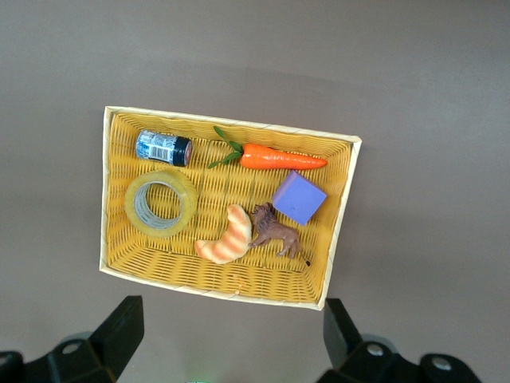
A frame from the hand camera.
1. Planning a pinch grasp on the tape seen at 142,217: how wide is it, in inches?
about 4.6in
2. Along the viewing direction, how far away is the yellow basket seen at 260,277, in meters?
about 0.552m
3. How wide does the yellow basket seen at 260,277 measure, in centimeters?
about 38.2cm
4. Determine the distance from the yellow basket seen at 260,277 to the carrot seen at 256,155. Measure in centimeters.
about 21.8cm
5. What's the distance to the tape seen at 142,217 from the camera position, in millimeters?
about 523mm
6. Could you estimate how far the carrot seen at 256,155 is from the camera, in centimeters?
about 49.4cm
